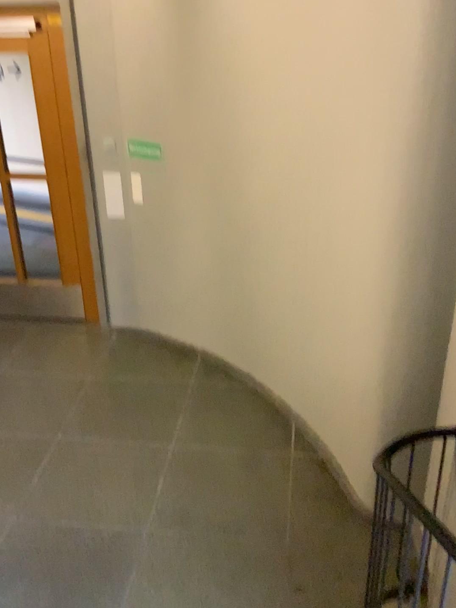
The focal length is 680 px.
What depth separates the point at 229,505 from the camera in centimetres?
370

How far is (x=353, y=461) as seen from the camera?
11.7 feet

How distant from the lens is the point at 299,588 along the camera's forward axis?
10.4ft

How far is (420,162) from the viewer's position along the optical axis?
270 cm

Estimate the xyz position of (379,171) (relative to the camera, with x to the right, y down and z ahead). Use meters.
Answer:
(0.65, -0.57, 2.92)

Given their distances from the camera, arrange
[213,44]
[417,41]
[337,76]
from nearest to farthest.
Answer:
[417,41], [337,76], [213,44]

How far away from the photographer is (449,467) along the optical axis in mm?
2662

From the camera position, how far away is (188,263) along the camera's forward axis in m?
4.73

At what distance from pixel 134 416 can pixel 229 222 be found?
55.2 inches

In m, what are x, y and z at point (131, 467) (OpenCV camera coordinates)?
(-0.57, 0.96, 3.97)

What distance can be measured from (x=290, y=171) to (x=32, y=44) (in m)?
2.18

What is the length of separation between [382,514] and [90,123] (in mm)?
3250

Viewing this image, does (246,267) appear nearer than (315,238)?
No

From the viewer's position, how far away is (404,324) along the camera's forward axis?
9.87 feet

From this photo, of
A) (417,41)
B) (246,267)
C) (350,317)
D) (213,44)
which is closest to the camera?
(417,41)

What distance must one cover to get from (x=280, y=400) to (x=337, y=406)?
2.58ft

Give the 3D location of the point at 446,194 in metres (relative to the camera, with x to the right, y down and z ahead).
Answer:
(0.87, -0.44, 2.70)

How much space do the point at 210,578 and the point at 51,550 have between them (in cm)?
83

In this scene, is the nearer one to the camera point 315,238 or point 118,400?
point 315,238

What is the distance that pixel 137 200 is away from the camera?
4.79m

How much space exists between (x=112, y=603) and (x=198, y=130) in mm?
2739

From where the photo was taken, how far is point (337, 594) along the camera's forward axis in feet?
10.3

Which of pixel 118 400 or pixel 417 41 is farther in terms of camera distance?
pixel 118 400
